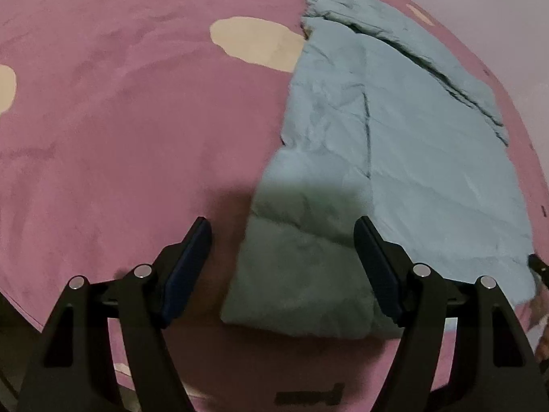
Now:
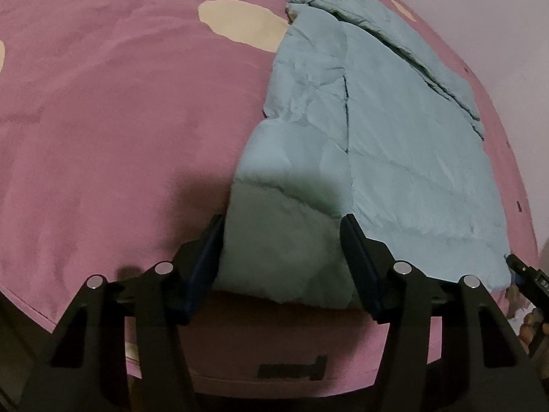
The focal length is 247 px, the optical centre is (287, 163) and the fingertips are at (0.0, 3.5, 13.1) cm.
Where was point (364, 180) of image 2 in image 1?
[389, 208]
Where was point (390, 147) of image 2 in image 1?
[414, 168]
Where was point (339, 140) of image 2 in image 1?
[360, 165]
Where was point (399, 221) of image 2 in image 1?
[424, 249]
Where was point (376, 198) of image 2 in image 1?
[401, 227]
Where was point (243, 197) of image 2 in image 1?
[259, 234]
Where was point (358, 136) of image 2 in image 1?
[382, 159]
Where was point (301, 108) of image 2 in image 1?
[320, 136]
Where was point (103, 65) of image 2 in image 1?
[116, 95]
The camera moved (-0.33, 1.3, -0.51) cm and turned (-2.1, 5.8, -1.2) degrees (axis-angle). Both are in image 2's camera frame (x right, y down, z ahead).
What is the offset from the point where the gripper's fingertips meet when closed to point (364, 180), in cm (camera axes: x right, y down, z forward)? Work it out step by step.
Same point in image 1: (389, 208)
Lens distortion: too large to triangulate
Depth ≈ 16.4 cm
Right of the camera ≈ 5.3 cm
Down from the camera ≈ 1.1 cm
From the fingertips = (right, down, depth) − fingertips = (5.3, 1.1, 16.4) − (0.0, 3.5, 13.1) = (5.3, -2.4, 3.3) cm
Between the fingers? no
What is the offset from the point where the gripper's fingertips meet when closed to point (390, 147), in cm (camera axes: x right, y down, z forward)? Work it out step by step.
Same point in image 1: (414, 168)
Lens distortion: too large to triangulate
Depth ≈ 19.6 cm
Right of the camera ≈ 8.7 cm
Down from the camera ≈ -1.4 cm
From the fingertips = (right, down, depth) − fingertips = (8.7, -1.4, 19.6) − (0.0, 3.5, 13.1) = (8.7, -4.9, 6.5) cm
Between the fingers? no
